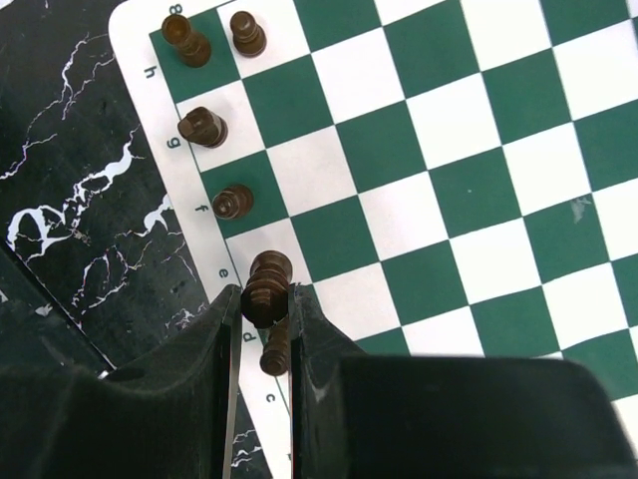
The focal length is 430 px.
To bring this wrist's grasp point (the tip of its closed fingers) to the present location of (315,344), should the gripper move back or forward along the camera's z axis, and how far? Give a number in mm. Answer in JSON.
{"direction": "back", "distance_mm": 58}

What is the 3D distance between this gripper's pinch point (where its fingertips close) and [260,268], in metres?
0.027

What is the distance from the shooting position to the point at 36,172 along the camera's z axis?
0.223 m

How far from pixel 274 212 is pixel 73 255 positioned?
0.115 metres

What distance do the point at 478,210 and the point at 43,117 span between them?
9.18 inches

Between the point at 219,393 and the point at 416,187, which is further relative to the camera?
the point at 416,187

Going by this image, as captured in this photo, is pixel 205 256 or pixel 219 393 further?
pixel 205 256

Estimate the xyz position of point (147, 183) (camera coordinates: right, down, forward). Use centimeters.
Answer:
(-9.2, -3.0, 22.4)

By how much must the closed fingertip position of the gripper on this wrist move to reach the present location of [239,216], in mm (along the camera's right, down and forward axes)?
(-20, -30, 59)

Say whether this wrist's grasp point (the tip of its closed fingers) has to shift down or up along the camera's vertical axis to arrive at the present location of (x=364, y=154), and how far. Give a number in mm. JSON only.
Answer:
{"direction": "up", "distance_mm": 62}

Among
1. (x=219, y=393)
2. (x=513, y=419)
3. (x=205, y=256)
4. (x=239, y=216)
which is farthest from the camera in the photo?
(x=205, y=256)

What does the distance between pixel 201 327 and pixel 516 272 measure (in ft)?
0.597

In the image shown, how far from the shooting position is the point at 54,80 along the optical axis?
217mm

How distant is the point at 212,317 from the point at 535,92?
0.640 ft

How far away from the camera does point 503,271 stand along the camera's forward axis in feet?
0.751

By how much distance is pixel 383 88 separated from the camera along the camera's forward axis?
21.7 centimetres

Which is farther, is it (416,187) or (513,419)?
(416,187)

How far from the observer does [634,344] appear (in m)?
0.234

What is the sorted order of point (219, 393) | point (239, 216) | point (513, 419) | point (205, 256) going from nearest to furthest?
point (513, 419) → point (219, 393) → point (239, 216) → point (205, 256)

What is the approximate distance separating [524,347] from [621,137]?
115 mm

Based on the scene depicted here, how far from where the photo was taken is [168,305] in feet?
0.763

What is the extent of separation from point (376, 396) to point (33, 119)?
0.256 meters

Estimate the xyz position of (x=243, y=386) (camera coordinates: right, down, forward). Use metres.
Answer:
(-0.042, 0.082, 0.237)

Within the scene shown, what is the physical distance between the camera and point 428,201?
0.224 meters

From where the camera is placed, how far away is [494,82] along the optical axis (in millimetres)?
217

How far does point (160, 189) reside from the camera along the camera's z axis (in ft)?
0.737

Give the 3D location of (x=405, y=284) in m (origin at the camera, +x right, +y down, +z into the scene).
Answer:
(0.045, 0.024, 0.230)
